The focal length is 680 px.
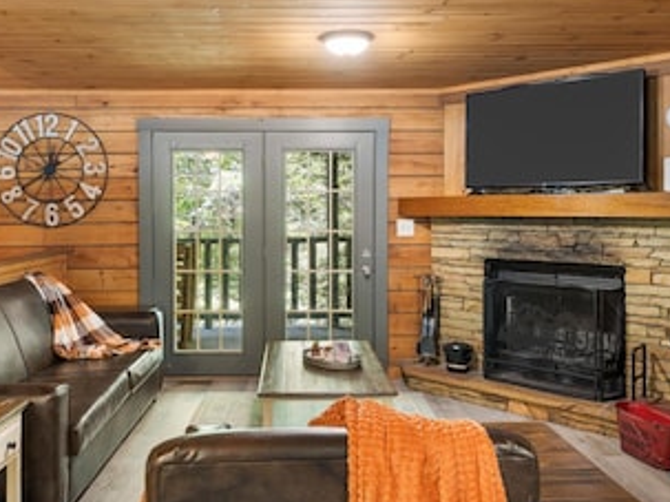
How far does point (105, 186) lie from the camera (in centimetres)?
512

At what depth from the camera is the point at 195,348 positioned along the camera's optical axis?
528 cm

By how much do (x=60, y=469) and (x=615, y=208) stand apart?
3236 millimetres

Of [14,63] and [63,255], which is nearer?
[14,63]

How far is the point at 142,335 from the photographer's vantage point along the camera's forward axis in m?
4.59

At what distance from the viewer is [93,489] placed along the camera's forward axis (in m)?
3.26

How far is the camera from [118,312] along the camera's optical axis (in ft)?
15.3

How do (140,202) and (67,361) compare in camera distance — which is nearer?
(67,361)

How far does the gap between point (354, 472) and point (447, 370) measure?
12.1ft

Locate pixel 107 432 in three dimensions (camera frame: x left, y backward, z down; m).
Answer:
(1.14, -3.40, 0.90)

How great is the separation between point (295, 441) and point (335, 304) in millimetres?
3895

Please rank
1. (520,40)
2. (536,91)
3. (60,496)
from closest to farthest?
(60,496) → (520,40) → (536,91)

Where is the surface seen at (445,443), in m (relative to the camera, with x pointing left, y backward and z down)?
(-0.22, -1.41, 0.39)

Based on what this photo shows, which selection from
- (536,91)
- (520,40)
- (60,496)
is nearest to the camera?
(60,496)

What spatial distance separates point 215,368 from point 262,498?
13.1ft

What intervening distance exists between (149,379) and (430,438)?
3247 millimetres

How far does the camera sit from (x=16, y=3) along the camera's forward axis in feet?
9.74

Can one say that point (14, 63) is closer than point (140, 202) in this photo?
Yes

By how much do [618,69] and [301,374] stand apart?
2.70 m

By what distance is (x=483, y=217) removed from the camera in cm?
485

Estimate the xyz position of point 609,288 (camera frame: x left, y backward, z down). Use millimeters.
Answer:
(-1699, -4329, 228)

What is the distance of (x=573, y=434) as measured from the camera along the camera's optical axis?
416 cm

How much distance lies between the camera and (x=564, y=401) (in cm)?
432
